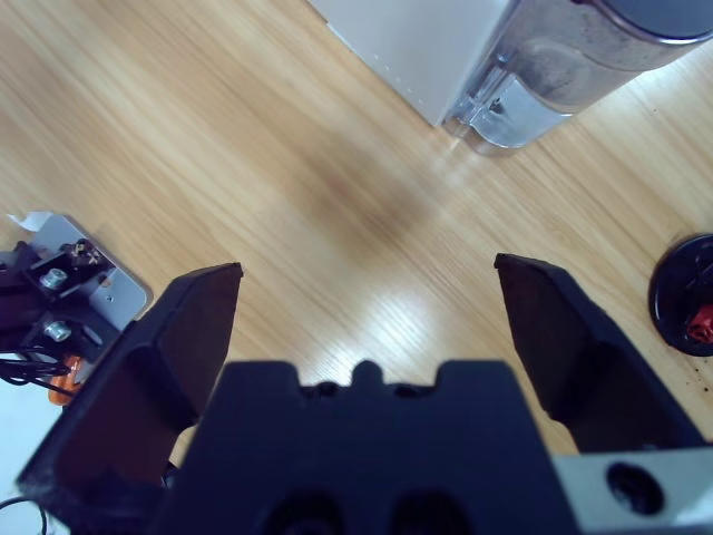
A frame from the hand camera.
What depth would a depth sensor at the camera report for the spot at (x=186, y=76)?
Approximately 27.7 cm
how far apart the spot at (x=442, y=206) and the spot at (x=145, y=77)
Approximately 27.6 cm
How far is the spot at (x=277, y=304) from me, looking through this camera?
Approximately 29.1 cm
